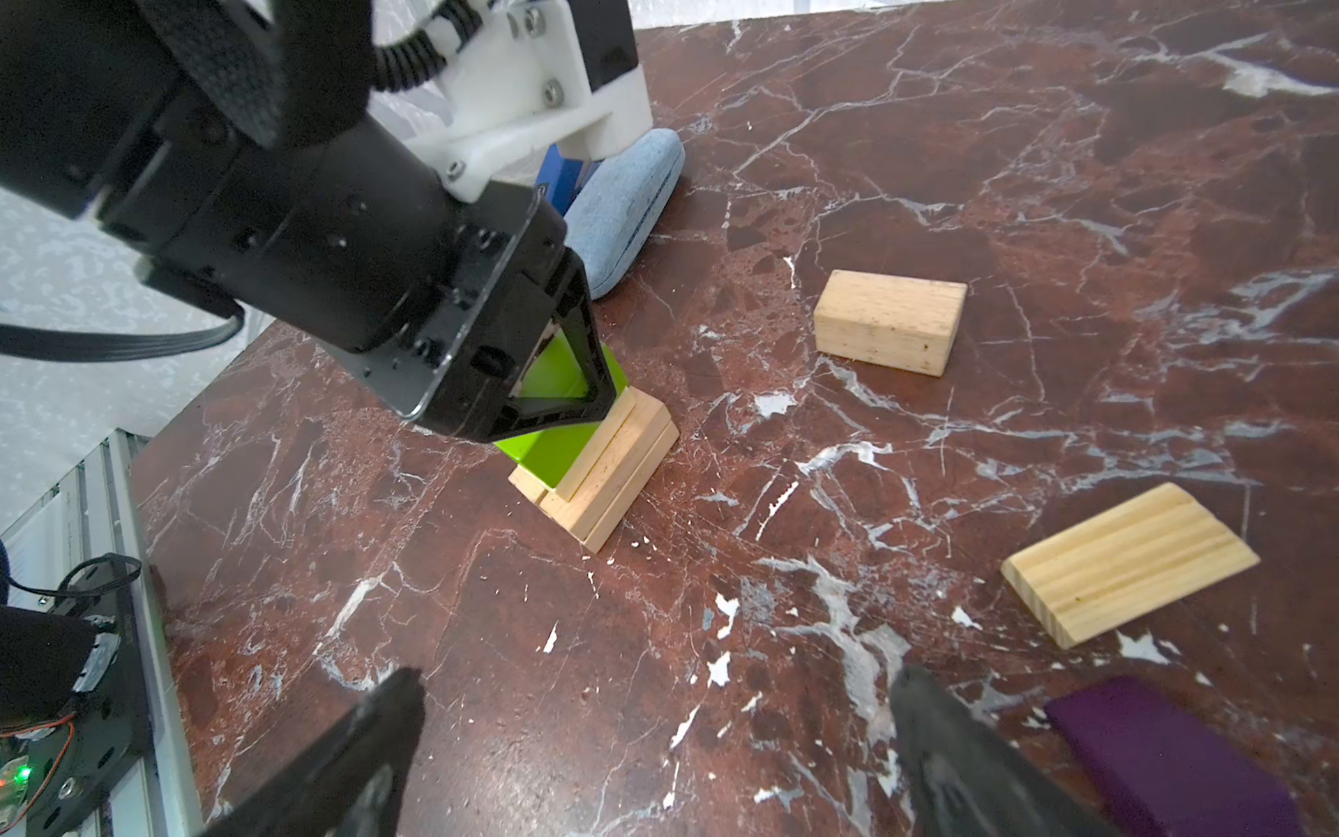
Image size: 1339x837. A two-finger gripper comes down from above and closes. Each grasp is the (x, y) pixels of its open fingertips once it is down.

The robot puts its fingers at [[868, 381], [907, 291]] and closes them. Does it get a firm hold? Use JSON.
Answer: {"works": true}

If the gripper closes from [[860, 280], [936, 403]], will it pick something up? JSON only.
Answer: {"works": true}

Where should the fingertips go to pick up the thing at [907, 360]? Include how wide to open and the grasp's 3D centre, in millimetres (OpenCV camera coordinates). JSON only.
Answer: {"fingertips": [[800, 328], [979, 354]], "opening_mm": 84, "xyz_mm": [117, -38, 238]}

